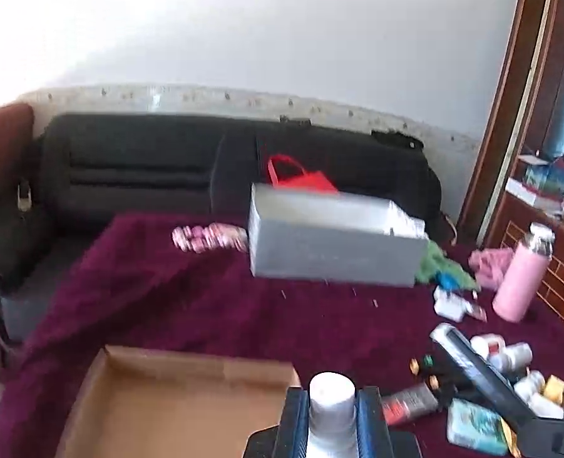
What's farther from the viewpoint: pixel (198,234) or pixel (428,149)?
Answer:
pixel (428,149)
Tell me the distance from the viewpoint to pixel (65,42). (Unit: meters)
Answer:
1.43 m
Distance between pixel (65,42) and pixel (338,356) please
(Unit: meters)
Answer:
1.81 m
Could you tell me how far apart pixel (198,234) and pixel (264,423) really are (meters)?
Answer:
0.42 m
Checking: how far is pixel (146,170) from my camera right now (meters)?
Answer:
1.48 m
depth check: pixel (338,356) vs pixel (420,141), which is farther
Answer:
pixel (420,141)
